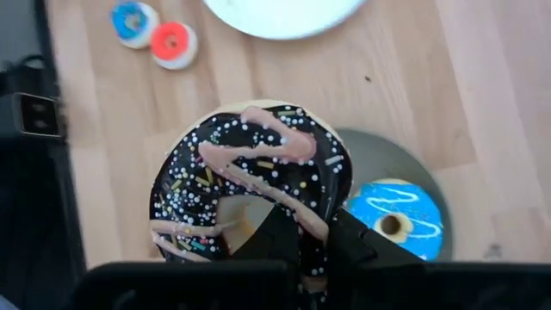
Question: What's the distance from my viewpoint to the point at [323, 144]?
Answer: 8.5cm

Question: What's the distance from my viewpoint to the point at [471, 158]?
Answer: 25.9cm

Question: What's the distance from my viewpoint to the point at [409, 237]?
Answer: 23.2cm

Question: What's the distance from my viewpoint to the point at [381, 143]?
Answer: 26.7cm

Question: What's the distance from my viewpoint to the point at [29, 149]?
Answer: 31.6cm

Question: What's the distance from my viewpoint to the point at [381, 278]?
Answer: 4.7cm

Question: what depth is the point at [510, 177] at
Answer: 25.3cm

